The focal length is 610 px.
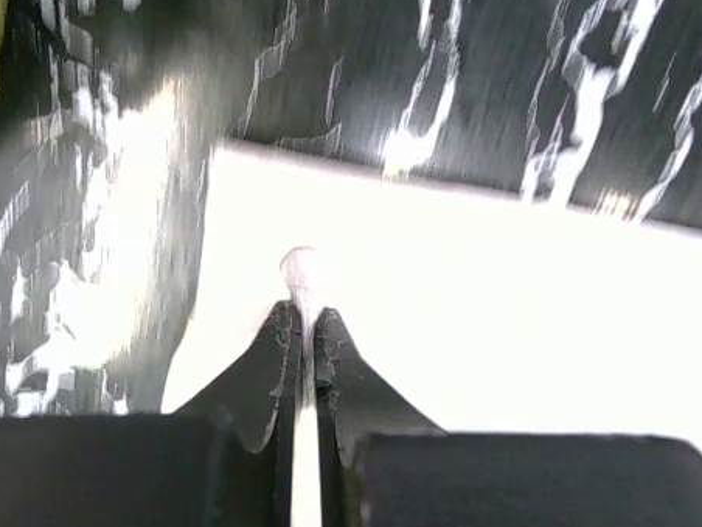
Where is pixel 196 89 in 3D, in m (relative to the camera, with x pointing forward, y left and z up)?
(0.201, 0.052, 0.059)

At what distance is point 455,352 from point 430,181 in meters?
0.071

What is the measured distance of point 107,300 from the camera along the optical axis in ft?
0.746

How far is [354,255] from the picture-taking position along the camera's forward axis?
0.744 ft

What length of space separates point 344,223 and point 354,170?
2.0cm

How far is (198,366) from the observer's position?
0.240 meters

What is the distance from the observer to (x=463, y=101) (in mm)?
210

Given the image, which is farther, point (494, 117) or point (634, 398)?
point (634, 398)

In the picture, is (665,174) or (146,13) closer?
(146,13)

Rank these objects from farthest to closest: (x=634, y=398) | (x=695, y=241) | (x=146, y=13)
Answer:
1. (x=634, y=398)
2. (x=695, y=241)
3. (x=146, y=13)

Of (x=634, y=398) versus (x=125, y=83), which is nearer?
(x=125, y=83)

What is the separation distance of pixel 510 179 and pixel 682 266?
3.11 inches

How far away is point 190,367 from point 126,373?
0.086 ft

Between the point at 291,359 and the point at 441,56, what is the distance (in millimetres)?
132

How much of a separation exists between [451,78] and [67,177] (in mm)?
139

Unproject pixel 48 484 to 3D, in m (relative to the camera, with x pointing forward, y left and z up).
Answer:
(0.031, 0.016, -0.012)

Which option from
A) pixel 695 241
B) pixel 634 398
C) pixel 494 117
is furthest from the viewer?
pixel 634 398

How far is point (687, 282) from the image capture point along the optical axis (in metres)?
0.241

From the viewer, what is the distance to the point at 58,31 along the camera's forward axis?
190mm

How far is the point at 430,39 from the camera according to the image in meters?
0.201

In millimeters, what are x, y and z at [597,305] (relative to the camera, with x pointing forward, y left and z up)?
(241, -96, -16)

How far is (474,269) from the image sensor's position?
0.232 metres

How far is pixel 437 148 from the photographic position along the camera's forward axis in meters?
0.215
